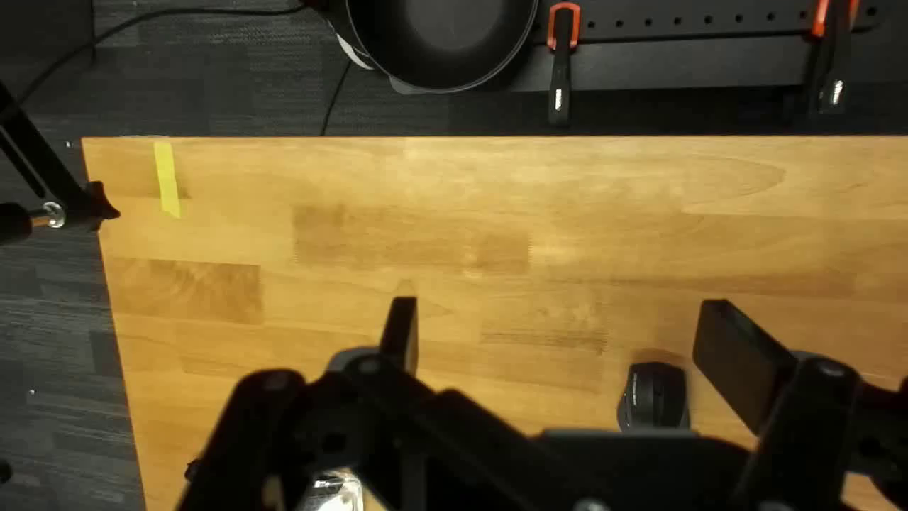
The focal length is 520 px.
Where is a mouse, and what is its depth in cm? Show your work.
Pixel: (655, 394)
Endpoints: (622, 395), (687, 395)
Size in the image = 687 − 622 = 65 px
Actual size ≈ 6.2 cm
Depth = focal length × actual size / size in the image = 520 × 6.2 / 65 = 49.6 cm
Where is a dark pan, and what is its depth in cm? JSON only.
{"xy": [443, 42], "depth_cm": 53.0}
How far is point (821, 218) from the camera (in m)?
0.471
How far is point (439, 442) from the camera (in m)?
0.086
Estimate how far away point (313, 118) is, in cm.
140.0
